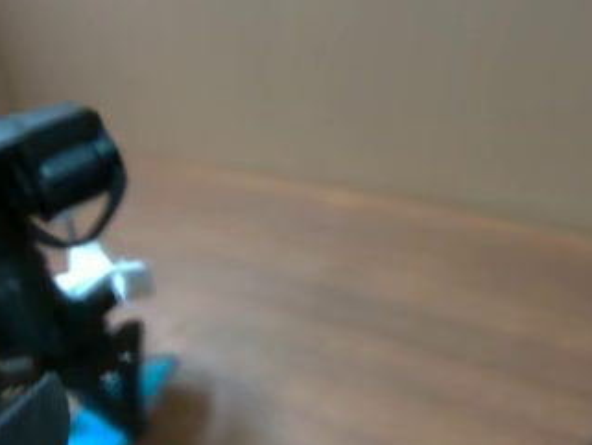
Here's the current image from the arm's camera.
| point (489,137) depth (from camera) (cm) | 61 |
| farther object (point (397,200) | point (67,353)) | point (397,200) |
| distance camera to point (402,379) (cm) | 47 |
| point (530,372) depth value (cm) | 45 |
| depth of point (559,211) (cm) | 61 |
